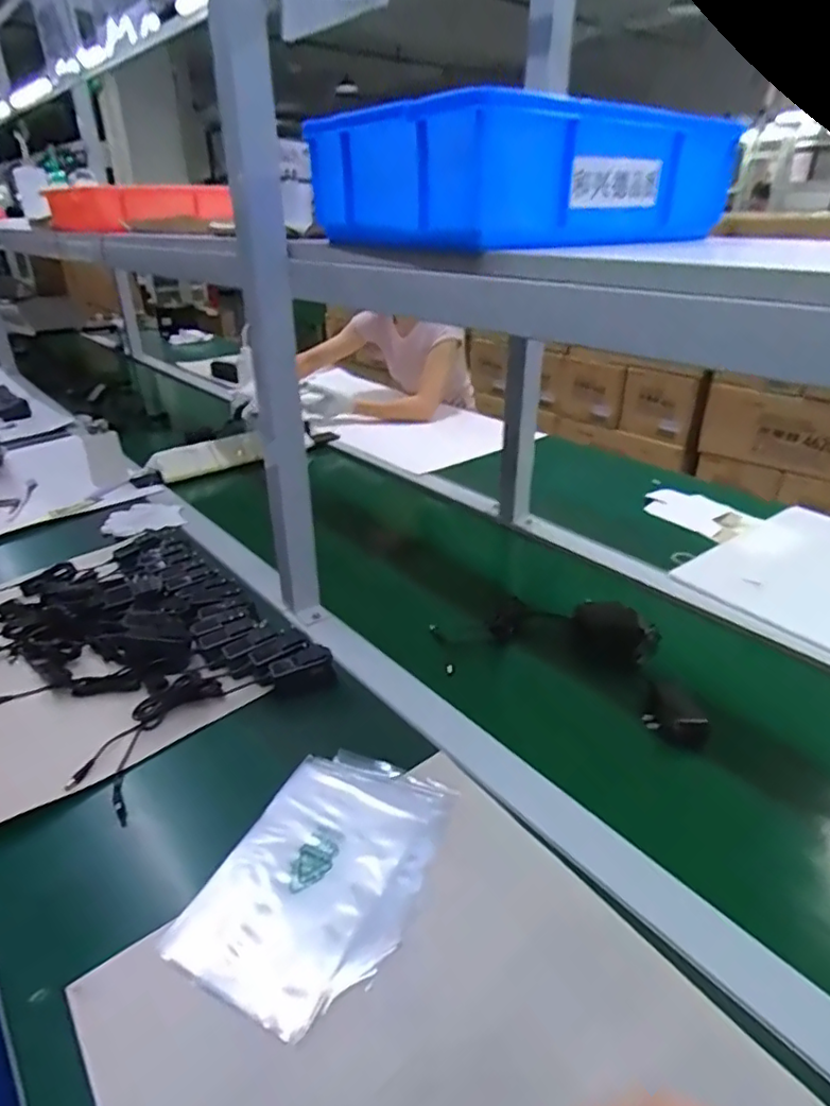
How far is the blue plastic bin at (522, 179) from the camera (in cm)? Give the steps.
Edges: (309, 168), (735, 168)
True size ≈ 41.3 cm
Size in the image = 735 − 309 = 426 px
Focal length ≈ 620 px
Distance from the camera = focal length × true size / size in the image = 620 × 41.3 / 426 = 60.1 cm
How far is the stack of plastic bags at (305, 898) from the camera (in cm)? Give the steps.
Edges: (413, 775), (229, 1004)
True size ≈ 25.1 cm
Size in the image = √((413 − 229)² + (1004 − 775)²) = 294 px
Distance from the camera = focal length × true size / size in the image = 620 × 25.1 / 294 = 52.9 cm
